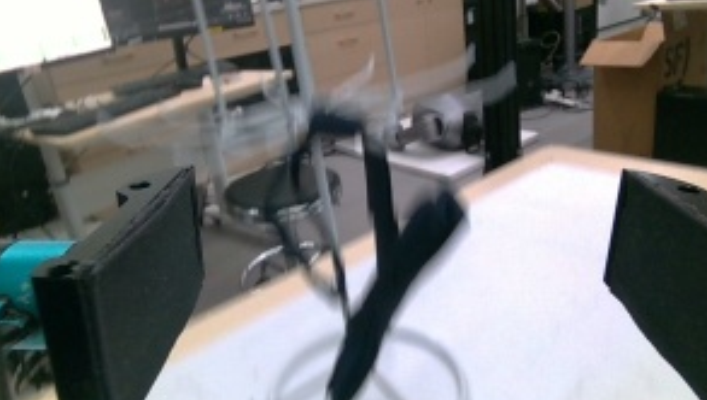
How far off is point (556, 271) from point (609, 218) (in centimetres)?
12.3

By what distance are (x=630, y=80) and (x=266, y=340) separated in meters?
2.11

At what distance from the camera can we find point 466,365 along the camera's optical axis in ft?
1.26

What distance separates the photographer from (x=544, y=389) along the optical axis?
0.35 meters

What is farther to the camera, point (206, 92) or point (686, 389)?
point (206, 92)

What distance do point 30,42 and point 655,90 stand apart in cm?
219.5

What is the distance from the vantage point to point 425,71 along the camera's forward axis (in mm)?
3340

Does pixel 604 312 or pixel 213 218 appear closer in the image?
pixel 604 312

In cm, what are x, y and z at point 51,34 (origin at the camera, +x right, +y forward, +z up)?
(-87.6, 148.8, 48.1)

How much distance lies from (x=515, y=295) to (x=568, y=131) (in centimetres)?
252.0

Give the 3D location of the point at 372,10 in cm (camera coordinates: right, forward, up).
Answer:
(11.4, 301.3, 111.1)

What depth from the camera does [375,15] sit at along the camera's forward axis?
3.04 meters

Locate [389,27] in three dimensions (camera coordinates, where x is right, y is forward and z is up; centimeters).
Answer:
(21.8, 308.8, 103.6)

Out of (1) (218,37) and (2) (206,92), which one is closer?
(2) (206,92)

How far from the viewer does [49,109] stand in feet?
5.07

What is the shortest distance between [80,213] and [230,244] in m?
0.57

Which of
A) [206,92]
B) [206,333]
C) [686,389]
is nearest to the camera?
[686,389]

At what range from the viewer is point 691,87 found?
205.9cm

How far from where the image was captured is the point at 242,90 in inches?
62.56

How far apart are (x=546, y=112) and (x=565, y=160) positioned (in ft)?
8.31

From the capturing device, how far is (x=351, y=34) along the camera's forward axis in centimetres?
297.5

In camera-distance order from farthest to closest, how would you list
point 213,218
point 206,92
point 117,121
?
point 213,218 → point 206,92 → point 117,121

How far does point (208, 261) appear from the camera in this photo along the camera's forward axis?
198.4 cm
